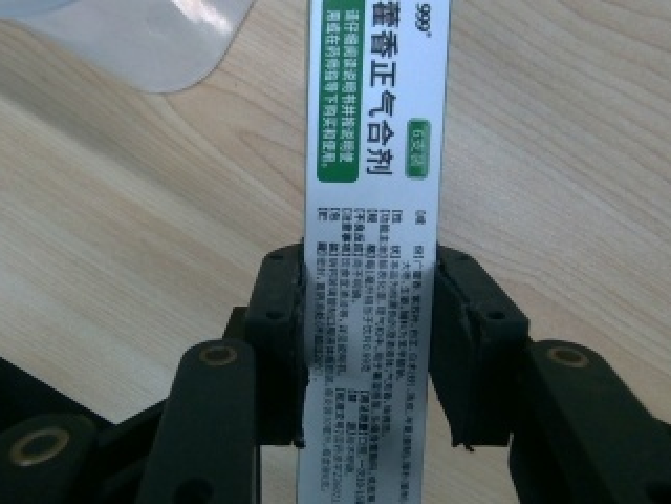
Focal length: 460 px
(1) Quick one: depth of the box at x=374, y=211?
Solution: I'd say 0.094 m.
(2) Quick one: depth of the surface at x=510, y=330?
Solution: I'd say 0.075 m.
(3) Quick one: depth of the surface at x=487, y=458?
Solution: I'd say 0.199 m.
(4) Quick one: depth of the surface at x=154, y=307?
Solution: I'd say 0.188 m.
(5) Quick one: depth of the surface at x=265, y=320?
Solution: I'd say 0.075 m.
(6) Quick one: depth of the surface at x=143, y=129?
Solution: I'd say 0.181 m.
